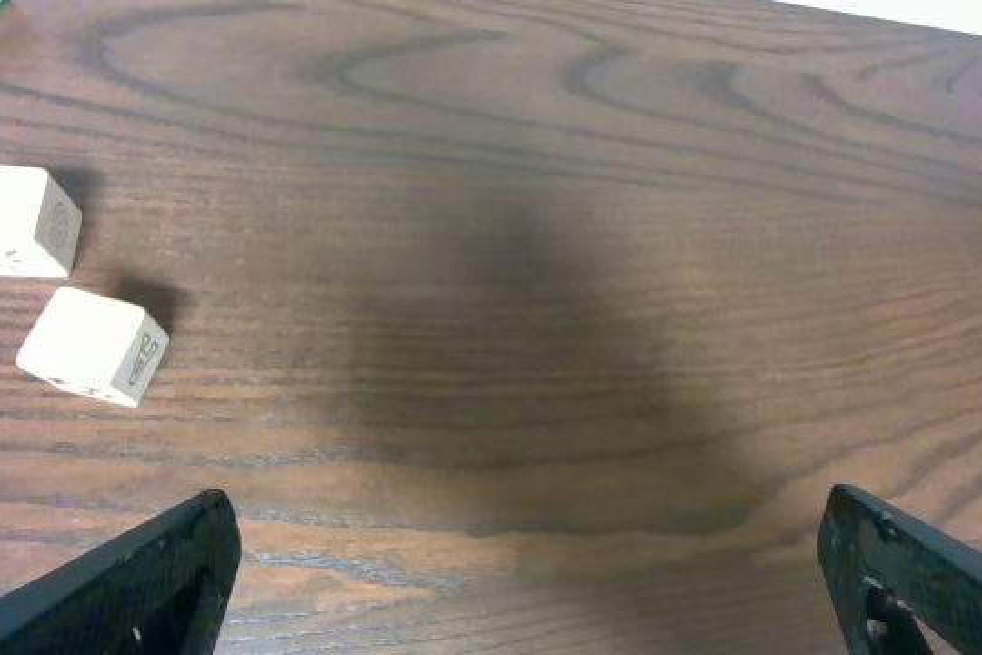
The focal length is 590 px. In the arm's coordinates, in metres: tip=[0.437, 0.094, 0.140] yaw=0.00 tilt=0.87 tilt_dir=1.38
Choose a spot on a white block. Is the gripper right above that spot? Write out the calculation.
White block: at (95, 344)
Where the gripper would land: (433, 569)
Gap right in the image ≈ -0.124 m
Gap up in the image ≈ 0.068 m
Image right, in the arm's axes = (cos(yaw), sin(yaw)) = (cos(0.00), sin(0.00)) = (1.000, 0.000)
Image up, in the arm's axes = (-sin(yaw), cos(yaw)) = (0.000, 1.000)
Move = gap right · image right + gap up · image up = -0.124 · (1.000, 0.000) + 0.068 · (0.000, 1.000) = (-0.124, 0.068) m
New position = tip + move = (0.437, 0.094) + (-0.124, 0.068) = (0.313, 0.162) m
Distance to move = √((-0.124)² + 0.068²) = 0.141 m
Lined up (within 0.02 m)? 0.141 ≥ 0.02, so no
